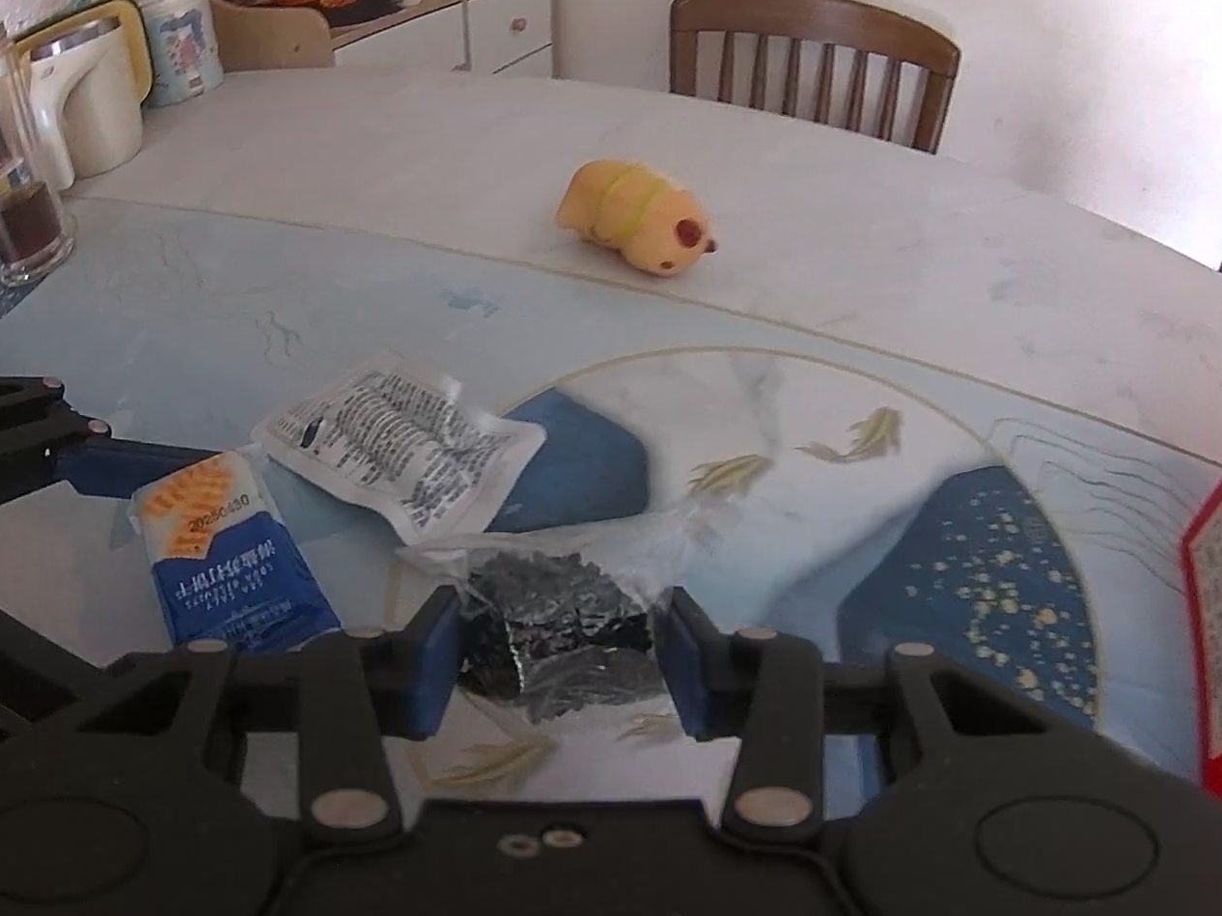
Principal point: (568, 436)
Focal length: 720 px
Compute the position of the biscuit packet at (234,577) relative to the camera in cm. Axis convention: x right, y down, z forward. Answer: (-8.5, 3.7, 16.9)
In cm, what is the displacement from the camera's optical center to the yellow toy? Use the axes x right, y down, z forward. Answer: (3.0, -10.7, 32.9)
